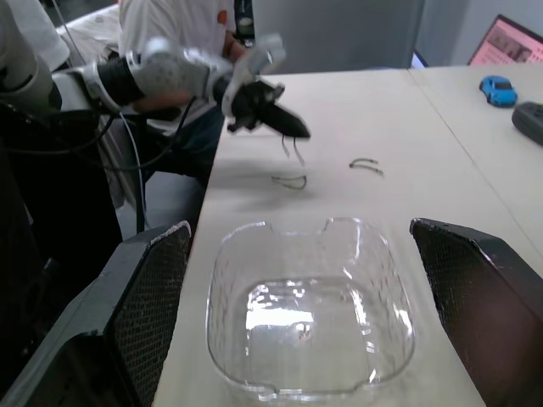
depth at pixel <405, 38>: 100.9 centimeters
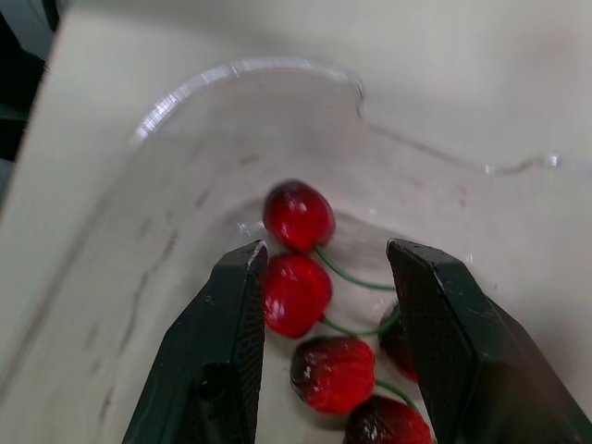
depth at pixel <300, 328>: 14.4 centimeters
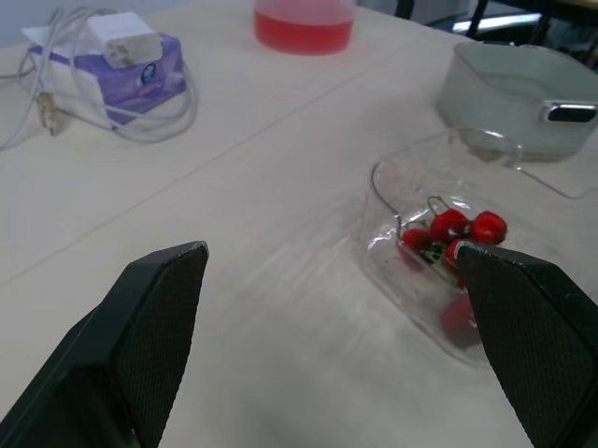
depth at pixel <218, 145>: 37.9 centimeters
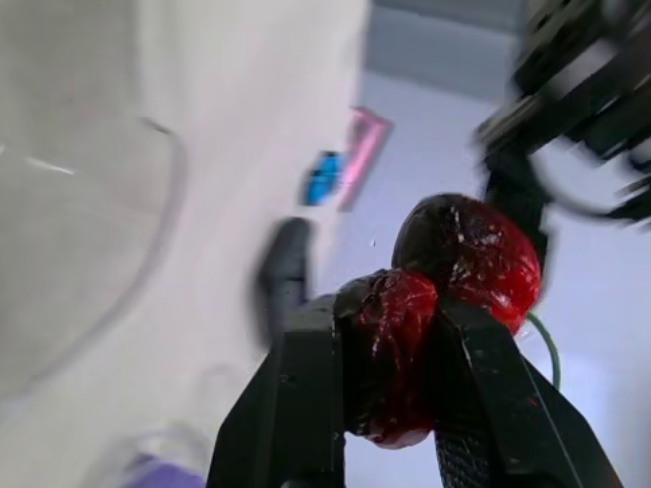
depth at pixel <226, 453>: 6.1 centimeters
